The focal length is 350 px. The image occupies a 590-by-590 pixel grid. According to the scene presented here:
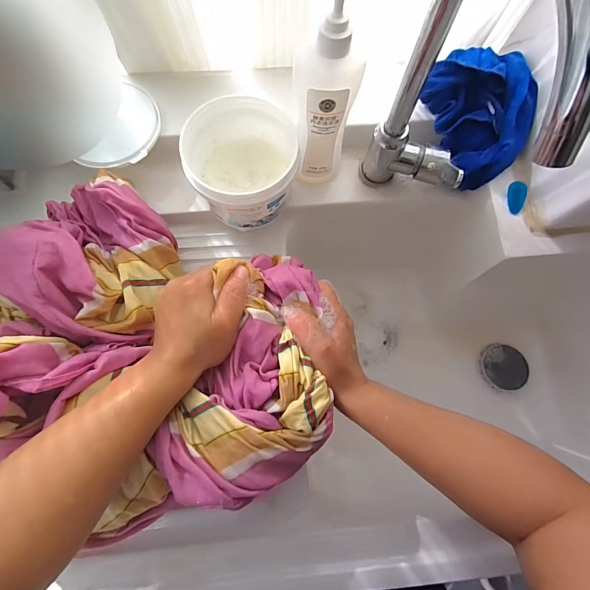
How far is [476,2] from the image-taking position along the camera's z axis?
1.393 feet

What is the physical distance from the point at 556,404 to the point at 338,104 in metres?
0.568

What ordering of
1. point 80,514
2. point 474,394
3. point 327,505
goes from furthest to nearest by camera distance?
point 474,394 → point 327,505 → point 80,514

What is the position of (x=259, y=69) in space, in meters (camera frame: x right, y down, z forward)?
(-0.048, -0.302, 0.465)

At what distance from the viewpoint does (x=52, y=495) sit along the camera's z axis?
21.9cm

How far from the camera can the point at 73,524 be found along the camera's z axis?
0.236m

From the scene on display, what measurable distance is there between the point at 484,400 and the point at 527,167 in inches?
14.14

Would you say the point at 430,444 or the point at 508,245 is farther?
the point at 508,245

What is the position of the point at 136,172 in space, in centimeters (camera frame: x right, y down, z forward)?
(-20.6, -16.0, 45.2)

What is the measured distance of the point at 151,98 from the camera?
1.432 ft

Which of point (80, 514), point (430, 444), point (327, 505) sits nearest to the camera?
point (80, 514)

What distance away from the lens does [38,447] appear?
23.6 cm

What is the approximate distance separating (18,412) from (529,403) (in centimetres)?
72.0

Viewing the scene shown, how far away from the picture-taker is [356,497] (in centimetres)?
50.4

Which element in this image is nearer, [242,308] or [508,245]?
[242,308]

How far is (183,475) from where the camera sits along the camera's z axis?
280 mm

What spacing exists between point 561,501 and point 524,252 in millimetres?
268

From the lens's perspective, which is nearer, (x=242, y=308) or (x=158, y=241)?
(x=242, y=308)

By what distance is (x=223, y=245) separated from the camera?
17.94 inches

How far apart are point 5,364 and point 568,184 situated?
0.565 meters

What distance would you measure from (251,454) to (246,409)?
3.5 cm

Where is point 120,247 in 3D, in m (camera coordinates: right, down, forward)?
(-0.192, -0.052, 0.382)

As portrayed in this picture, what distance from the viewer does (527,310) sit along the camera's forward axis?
59.5 centimetres
